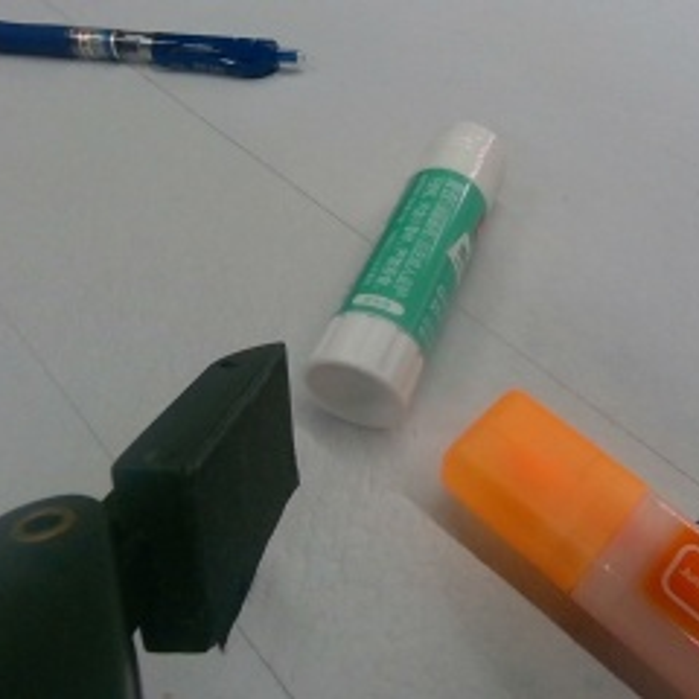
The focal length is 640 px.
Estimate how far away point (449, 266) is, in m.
0.162
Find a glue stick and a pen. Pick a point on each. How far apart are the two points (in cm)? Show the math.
Glue stick: pixel (365, 368), depth ≈ 13.7 cm
Pen: pixel (237, 56), depth ≈ 25.1 cm
Offset in the image plane ≈ 13.7 cm
Depth offset = 25.1 − 13.7 = 11.4 cm
Distance = √(offset in the image plane² + depth offset²) = √(13.7² + 11.4²) = 17.8 cm
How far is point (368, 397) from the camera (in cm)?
14.3
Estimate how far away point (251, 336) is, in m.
0.172
